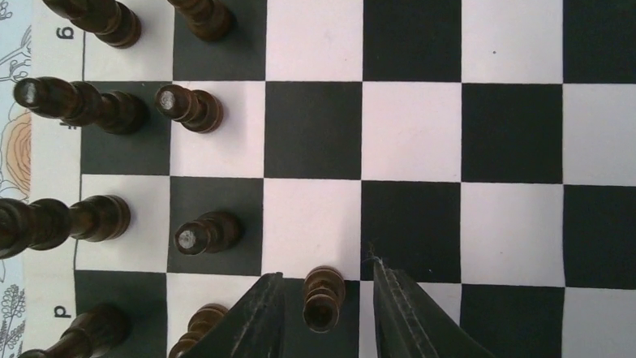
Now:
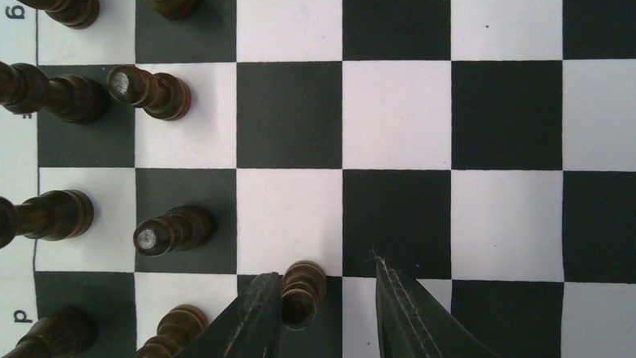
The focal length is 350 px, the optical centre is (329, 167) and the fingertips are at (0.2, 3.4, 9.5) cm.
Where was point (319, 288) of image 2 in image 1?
[339, 292]
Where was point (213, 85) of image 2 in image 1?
[243, 101]
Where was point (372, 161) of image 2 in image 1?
[389, 173]
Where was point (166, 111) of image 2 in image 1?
[202, 125]
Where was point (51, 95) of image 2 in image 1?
[102, 109]
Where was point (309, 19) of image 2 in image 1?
[332, 43]
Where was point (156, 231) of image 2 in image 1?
[196, 232]
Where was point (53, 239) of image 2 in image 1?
[95, 240]
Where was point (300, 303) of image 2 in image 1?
[325, 307]
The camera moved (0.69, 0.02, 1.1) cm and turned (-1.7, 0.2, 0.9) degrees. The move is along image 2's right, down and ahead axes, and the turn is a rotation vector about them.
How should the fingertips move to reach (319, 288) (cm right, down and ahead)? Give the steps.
Same point in image 1: (339, 292)
Lens distortion: small
With the camera's turn undone = (339, 292) rotated by (1.7, -0.2, -0.9) degrees = (340, 280)
Parallax in x = 340 - 319 = 21 px
Pixels from centre = 340 - 329 = 11 px
Depth = (focal length × move right - pixels from centre × move ahead) / parallax = (350 × 0.69 - 11 × 1.1) / 21 = (241.5 - 12.1) / 21 = 229.4 / 21 = 10.9 cm
Right of the camera = (x - centre x) × depth / focal length = (319 - 329) × 10.9 / 350 = -0.3 cm
Down from the camera = (y - centre y) × depth / focal length = (288 - 167) × 10.9 / 350 = 3.8 cm
From the fingertips = (right, down, depth) - fingertips = (-0.3, 3.8, 10.9) - (0.2, 3.4, 9.5) = (-0.5, 0.4, 1.4) cm
Between the fingers? maybe
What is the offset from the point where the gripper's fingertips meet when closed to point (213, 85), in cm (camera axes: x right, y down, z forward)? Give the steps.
Same point in image 1: (243, 101)
Lens distortion: small
With the camera's turn undone = (243, 101) rotated by (1.7, -0.2, -0.9) degrees = (240, 92)
Parallax in x = 240 - 213 = 27 px
Pixels from centre = 240 - 329 = -89 px
Depth = (focal length × move right - pixels from centre × move ahead) / parallax = (350 × 0.69 - (-89) × 1.1) / 27 = (241.5 - (-97.9)) / 27 = 339.4 / 27 = 12.6 cm
Right of the camera = (x - centre x) × depth / focal length = (213 - 329) × 12.6 / 350 = -4.2 cm
Down from the camera = (y - centre y) × depth / focal length = (85 - 167) × 12.6 / 350 = -3.0 cm
From the fingertips = (right, down, depth) - fingertips = (-4.2, -3.0, 12.6) - (0.2, 3.4, 9.5) = (-4.4, -6.4, 3.1) cm
Between the fingers? no
